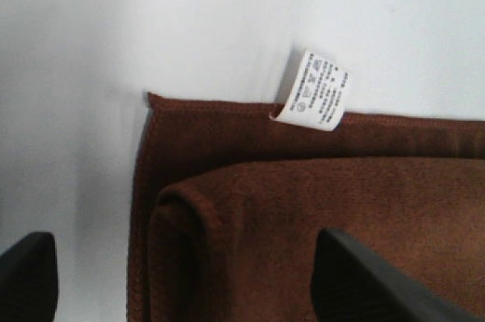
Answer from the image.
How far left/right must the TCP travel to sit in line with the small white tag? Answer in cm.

right 5.3

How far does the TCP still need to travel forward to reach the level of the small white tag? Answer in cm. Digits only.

7.7

